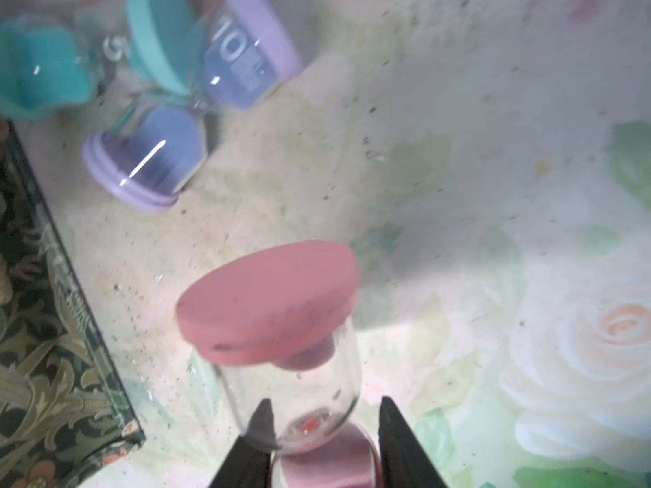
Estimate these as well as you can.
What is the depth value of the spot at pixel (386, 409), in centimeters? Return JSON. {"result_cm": 7.2}
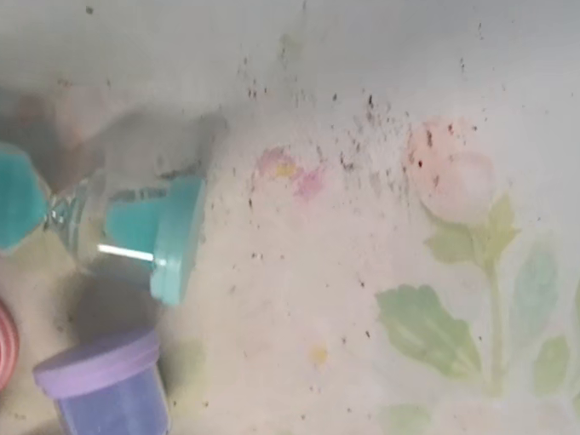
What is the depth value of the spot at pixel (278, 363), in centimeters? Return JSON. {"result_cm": 23.4}
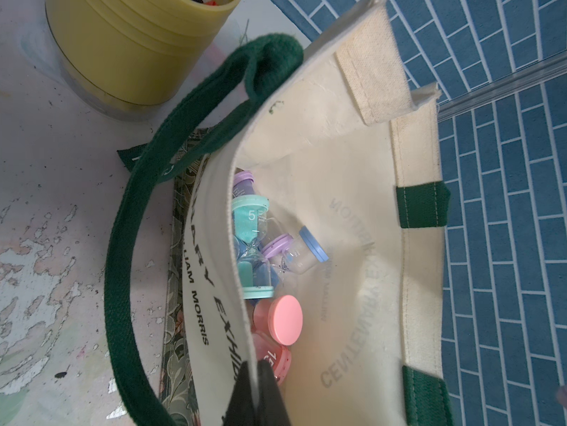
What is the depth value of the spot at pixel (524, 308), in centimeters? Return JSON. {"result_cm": 60.1}
